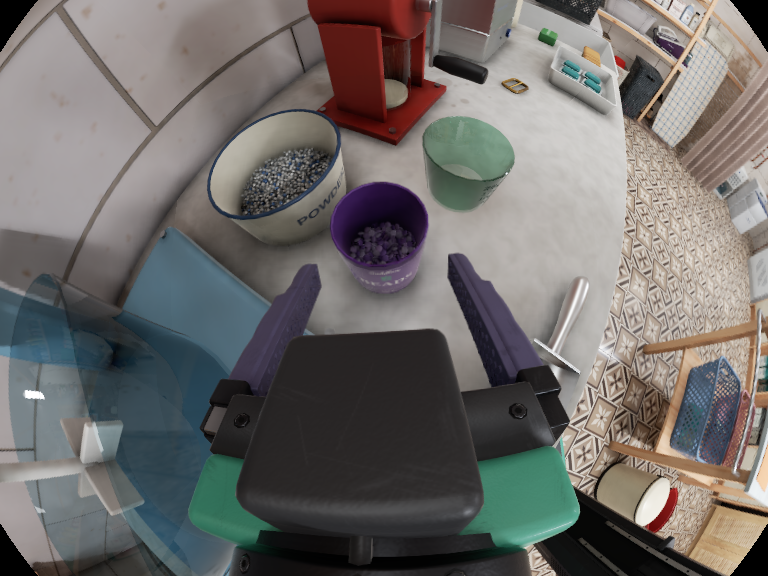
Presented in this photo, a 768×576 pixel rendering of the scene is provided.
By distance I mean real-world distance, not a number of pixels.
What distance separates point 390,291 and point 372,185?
0.323 feet

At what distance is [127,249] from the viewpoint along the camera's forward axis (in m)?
0.27

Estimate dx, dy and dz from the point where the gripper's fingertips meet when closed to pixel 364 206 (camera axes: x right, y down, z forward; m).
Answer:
(-0.016, -0.059, 0.056)

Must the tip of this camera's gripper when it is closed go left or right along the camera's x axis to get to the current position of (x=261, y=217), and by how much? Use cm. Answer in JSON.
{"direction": "left", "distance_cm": 10.4}

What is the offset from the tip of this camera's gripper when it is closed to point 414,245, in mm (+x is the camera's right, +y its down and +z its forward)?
(28, -28, 76)

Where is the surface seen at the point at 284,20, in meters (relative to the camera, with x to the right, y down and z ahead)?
(-0.163, -0.438, 0.267)

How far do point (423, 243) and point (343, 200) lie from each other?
6.9cm

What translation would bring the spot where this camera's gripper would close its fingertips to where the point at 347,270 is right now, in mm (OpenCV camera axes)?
(-36, -7, 103)

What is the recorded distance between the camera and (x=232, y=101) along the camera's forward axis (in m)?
0.31

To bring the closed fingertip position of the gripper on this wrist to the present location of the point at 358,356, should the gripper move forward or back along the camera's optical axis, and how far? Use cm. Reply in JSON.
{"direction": "back", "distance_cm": 12.3}

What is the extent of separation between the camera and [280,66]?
1.100 feet

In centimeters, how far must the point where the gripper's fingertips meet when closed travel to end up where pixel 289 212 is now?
11.2

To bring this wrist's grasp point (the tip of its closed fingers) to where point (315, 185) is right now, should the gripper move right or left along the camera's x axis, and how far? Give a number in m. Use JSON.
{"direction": "left", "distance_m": 0.057}

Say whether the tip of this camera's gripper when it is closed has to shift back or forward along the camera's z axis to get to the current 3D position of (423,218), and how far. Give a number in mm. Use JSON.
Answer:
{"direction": "forward", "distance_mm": 30}

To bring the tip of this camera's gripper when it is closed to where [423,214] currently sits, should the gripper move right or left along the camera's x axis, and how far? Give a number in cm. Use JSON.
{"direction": "right", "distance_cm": 3.0}

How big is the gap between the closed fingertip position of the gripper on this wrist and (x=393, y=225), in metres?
0.10

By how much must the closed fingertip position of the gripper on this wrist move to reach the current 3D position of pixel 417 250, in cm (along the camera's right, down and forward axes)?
(2.3, -1.5, 1.5)

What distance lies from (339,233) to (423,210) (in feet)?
0.23

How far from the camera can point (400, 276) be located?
0.698 feet

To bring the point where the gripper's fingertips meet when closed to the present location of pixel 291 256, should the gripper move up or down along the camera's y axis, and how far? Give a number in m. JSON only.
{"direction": "up", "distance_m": 0.023}
